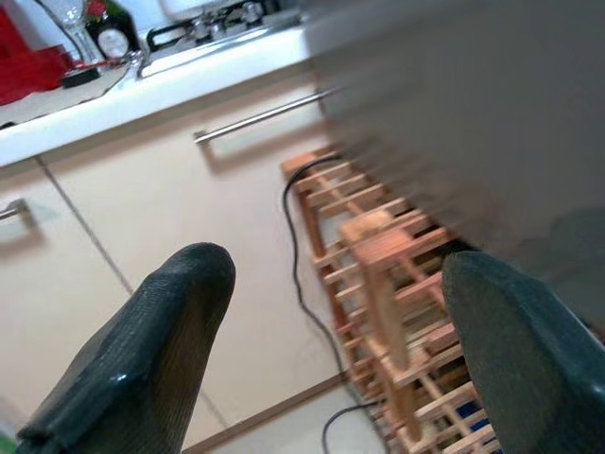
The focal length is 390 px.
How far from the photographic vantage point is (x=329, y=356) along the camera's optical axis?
83.6cm

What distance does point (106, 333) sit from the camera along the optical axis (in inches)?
2.50

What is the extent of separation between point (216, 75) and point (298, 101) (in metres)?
0.116

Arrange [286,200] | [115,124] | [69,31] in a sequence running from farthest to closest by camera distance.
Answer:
[69,31] > [286,200] > [115,124]

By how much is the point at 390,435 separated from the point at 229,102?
0.679 m

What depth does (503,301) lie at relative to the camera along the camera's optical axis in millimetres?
74

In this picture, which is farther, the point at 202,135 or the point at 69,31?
the point at 69,31

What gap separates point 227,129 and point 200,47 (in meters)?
0.123

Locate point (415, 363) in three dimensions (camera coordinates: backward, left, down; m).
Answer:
(-0.446, -0.129, 0.158)

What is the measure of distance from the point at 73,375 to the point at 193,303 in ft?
0.075

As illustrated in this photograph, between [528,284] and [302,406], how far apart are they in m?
0.945

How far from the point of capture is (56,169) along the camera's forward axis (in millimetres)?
495

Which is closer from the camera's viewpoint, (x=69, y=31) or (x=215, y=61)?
(x=215, y=61)

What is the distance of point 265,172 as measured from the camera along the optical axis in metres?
0.580

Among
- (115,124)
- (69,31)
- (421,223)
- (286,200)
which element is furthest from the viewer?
(69,31)

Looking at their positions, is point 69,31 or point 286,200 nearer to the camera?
point 286,200

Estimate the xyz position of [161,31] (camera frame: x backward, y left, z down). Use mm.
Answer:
(-782, 292, -401)

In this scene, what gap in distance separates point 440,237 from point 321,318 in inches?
18.25

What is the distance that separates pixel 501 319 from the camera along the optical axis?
0.075 m

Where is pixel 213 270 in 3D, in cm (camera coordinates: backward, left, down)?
(-8.8, 2.1, 1.0)

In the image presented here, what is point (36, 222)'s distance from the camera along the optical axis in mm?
516

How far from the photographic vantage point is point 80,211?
0.529m

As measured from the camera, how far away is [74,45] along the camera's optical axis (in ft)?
2.835
